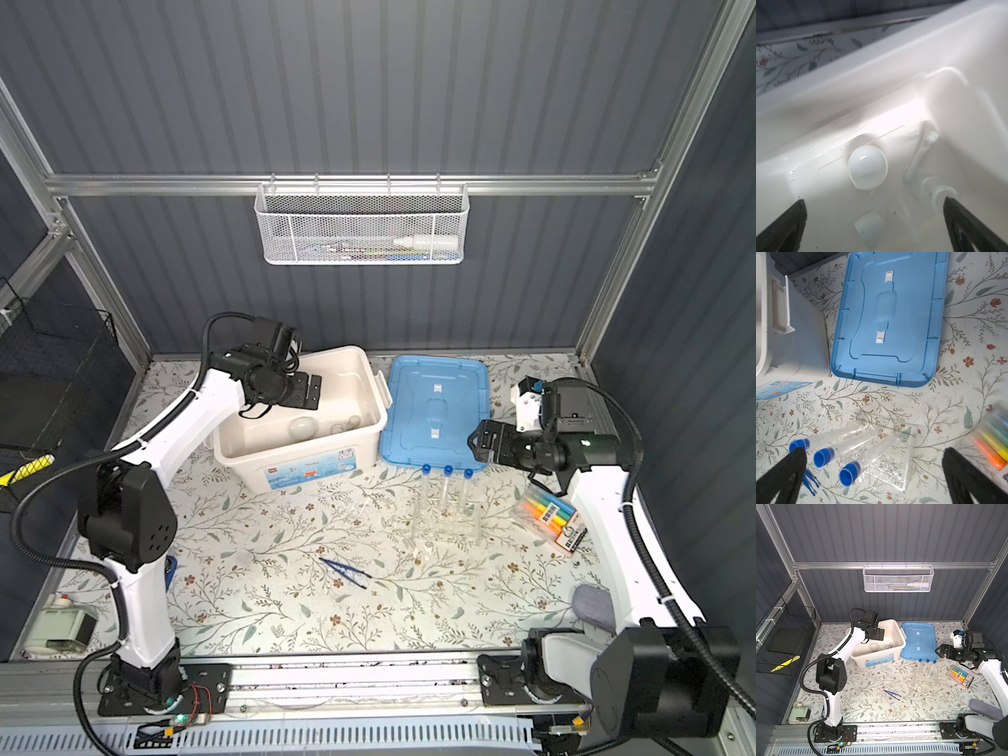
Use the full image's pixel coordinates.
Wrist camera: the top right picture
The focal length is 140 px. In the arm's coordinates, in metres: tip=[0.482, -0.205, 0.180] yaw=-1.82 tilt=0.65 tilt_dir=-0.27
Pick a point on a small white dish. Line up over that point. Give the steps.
Small white dish: pixel (868, 167)
Spot straight below the gripper: (872, 174)
Error right in the image: about -0.006 m
Error up in the image: about 0.012 m
Image right, in the arm's axes = (cos(yaw), sin(yaw)) = (cos(-1.82), sin(-1.82)) = (-0.247, -0.969)
Image up, in the arm's axes = (-sin(yaw), cos(yaw)) = (0.969, -0.247)
Move = error right * image right + error up * image up = -0.006 * (-0.247, -0.969) + 0.012 * (0.969, -0.247) = (0.013, 0.003) m
New position = tip + move = (0.482, -0.205) + (0.013, 0.003) = (0.495, -0.202) m
Length of the move = sqrt(0.013^2 + 0.003^2) = 0.013 m
Lined up before moving (within 0.02 m)? 0.013 < 0.02, so yes
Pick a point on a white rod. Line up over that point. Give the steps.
White rod: pixel (920, 157)
Spot straight below the gripper: (872, 174)
Error right in the image: about 0.085 m
Error up in the image: about 0.028 m
Image right, in the arm's axes = (cos(yaw), sin(yaw)) = (cos(-1.82), sin(-1.82)) = (-0.247, -0.969)
Image up, in the arm's axes = (-sin(yaw), cos(yaw)) = (0.969, -0.247)
Move = error right * image right + error up * image up = 0.085 * (-0.247, -0.969) + 0.028 * (0.969, -0.247) = (0.006, -0.089) m
New position = tip + move = (0.482, -0.205) + (0.006, -0.089) = (0.488, -0.294) m
Length of the move = sqrt(0.006^2 + (-0.089)^2) = 0.089 m
Lined up before moving (within 0.02 m)? 0.089 >= 0.02, so no
